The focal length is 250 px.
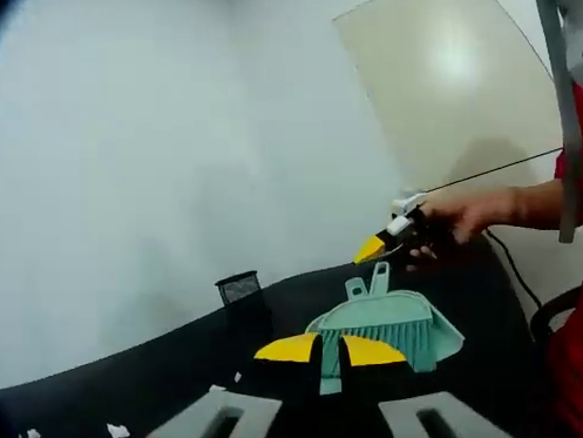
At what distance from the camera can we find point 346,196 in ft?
2.576

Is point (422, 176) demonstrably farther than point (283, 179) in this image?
No

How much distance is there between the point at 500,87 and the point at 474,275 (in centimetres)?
58.5

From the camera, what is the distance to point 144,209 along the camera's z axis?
0.595 metres

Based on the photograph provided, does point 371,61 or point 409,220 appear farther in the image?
point 371,61

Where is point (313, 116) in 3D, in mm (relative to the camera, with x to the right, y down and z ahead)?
(70, -359, 821)

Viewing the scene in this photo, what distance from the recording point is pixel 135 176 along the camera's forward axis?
587 millimetres

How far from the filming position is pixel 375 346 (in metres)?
0.084

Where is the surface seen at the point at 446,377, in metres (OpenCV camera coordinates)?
(0.105, 0.116, 0.125)

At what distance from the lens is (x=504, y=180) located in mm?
481

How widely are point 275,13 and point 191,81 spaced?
0.526m

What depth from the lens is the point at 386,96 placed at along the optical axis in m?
0.661

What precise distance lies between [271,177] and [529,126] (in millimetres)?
917

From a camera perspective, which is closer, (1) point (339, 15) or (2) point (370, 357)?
(2) point (370, 357)

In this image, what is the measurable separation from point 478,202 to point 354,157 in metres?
0.503

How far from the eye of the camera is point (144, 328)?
503 mm

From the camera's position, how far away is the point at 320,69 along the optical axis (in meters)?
0.780

